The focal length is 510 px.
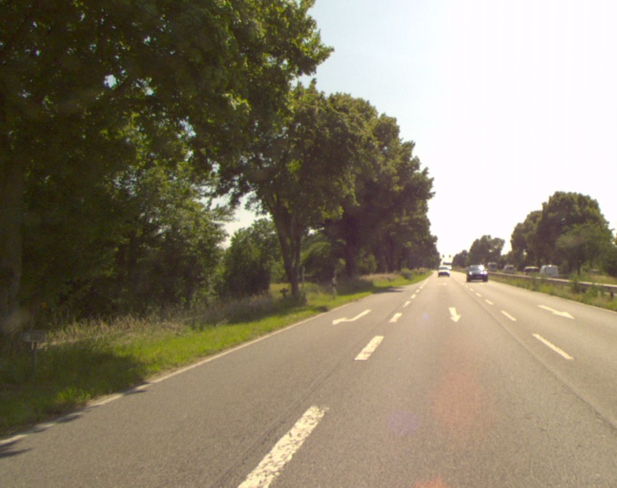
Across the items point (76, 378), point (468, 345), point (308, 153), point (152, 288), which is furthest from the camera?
point (152, 288)

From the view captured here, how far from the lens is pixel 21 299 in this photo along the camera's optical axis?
33.9 ft

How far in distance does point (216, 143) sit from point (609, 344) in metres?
9.97

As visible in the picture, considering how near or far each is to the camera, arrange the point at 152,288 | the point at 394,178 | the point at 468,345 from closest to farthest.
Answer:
1. the point at 468,345
2. the point at 152,288
3. the point at 394,178

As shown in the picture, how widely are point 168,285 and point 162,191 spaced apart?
5.87 m

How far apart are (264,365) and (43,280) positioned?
4.30 m

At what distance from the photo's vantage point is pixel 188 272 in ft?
96.9

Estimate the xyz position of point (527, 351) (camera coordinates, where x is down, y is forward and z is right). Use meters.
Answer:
(2.03, 8.89, 4.13)

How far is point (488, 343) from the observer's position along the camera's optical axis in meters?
9.99

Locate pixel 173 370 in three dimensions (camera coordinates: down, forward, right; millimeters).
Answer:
(2107, 9202, -2068)

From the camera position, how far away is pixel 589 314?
14.3 meters

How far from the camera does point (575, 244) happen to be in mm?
61692

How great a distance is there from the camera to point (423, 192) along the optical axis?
37733 millimetres

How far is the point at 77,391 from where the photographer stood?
790 centimetres

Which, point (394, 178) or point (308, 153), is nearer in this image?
point (308, 153)

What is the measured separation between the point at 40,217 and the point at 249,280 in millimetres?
28047

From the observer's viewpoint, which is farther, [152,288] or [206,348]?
[152,288]

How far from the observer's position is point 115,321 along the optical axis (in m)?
23.6

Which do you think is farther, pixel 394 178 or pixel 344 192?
pixel 394 178

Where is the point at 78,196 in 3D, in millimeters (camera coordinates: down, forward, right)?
(-841, 10769, -3944)

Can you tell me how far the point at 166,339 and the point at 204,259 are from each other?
16309 mm

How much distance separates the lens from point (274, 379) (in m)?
8.17

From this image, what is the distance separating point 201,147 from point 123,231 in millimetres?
3220
